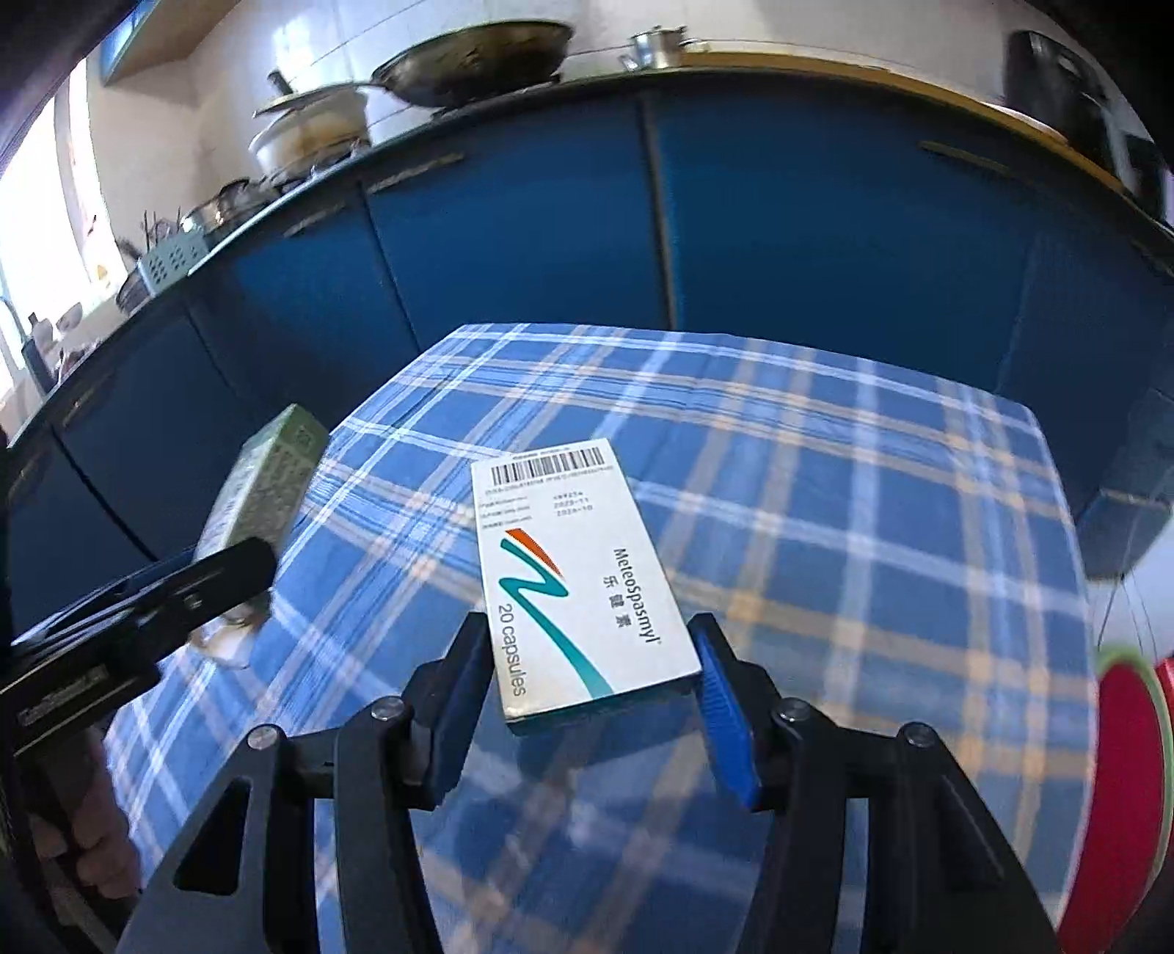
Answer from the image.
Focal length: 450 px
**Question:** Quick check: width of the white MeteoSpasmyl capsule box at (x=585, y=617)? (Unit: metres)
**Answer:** 0.048 m.

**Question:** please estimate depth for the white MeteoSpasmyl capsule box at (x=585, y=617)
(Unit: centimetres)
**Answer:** 11.1 cm.

